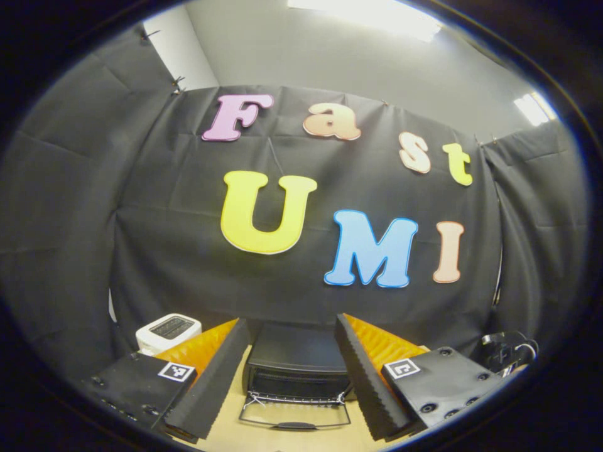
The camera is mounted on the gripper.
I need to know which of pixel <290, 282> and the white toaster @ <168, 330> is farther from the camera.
That's pixel <290, 282>.
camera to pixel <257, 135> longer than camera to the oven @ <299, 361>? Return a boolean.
true
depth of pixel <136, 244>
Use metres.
0.623 m, roughly.
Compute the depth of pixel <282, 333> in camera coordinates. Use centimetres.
Its depth is about 52.9 cm.
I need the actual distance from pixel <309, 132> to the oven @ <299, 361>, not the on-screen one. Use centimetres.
I'd say 94.7 cm.
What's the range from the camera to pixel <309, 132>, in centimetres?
Close to 80.6 cm.
